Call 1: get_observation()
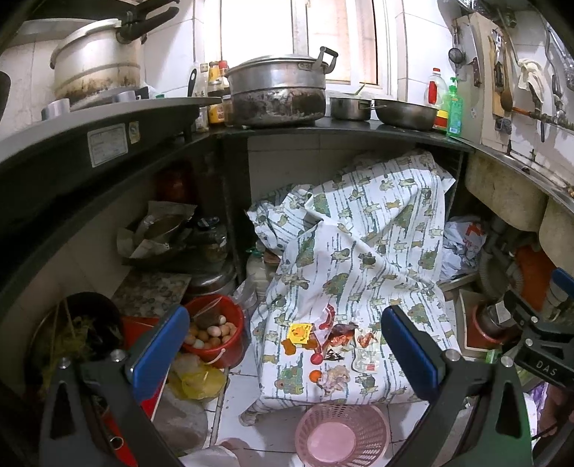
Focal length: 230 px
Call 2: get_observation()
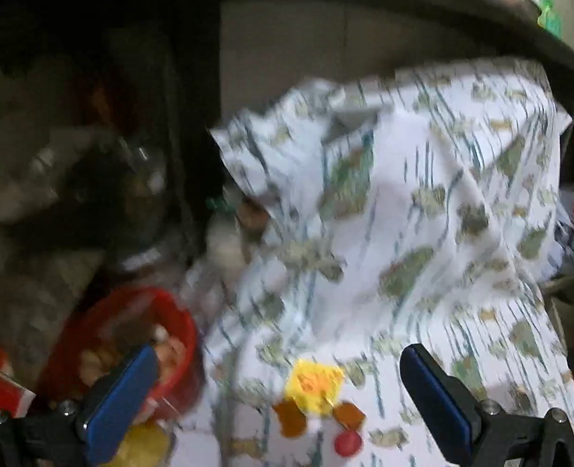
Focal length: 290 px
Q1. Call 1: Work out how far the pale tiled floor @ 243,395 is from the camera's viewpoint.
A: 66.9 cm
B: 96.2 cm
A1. A

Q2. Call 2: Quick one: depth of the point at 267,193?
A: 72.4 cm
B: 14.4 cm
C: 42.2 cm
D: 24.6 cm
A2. C

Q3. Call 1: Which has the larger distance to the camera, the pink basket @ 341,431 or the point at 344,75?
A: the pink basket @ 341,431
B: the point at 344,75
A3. B

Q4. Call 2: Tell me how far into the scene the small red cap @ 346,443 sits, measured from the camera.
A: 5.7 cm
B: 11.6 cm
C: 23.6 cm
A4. C

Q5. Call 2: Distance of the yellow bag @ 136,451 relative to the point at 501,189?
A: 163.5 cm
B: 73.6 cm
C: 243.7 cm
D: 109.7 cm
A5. B

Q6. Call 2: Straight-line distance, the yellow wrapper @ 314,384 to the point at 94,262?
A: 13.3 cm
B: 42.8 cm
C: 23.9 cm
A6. B

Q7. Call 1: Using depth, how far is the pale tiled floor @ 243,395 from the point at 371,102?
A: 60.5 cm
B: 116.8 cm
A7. B

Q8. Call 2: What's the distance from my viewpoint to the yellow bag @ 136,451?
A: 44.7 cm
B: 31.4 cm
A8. B

